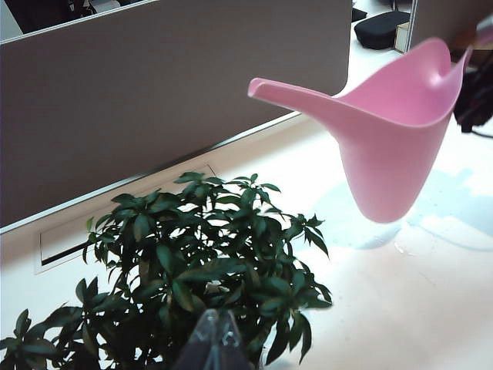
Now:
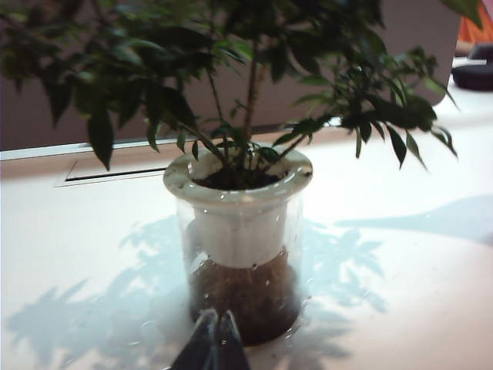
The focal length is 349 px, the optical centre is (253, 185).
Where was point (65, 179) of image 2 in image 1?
[41, 262]
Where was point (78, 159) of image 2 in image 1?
[41, 230]
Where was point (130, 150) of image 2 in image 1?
[84, 206]
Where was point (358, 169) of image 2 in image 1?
[284, 194]
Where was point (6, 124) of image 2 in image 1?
out of view
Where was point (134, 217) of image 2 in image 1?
hidden
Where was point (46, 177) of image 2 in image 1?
[22, 262]
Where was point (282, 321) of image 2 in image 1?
out of view
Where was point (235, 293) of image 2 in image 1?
out of view
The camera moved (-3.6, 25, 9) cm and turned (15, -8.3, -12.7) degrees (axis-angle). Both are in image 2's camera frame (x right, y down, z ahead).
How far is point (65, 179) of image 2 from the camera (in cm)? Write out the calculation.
In image 1: (41, 262)
Lens distortion: small
Without the rotation = (41, 262) rotated by (-15, 8.3, 12.7) degrees = (71, 310)
Disparity in y = 310 - 179 = 131 px
Pixels from centre = 310 - 185 = 125 px
Depth = (focal length * move down - pixels from centre * move ahead) / disparity = (349 * 25 - 125 * 9) / 131 = (8725 - 1125) / 131 = 7600 / 131 = 58.0 cm
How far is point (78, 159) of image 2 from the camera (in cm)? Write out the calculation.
In image 1: (41, 230)
Lens distortion: small
Without the rotation = (41, 230) rotated by (-15, 8.3, 12.7) degrees = (82, 278)
Disparity in y = 278 - 159 = 119 px
Pixels from centre = 278 - 185 = 93 px
Depth = (focal length * move down - pixels from centre * move ahead) / disparity = (349 * 25 - 93 * 9) / 119 = (8725 - 837) / 119 = 7888 / 119 = 66.3 cm
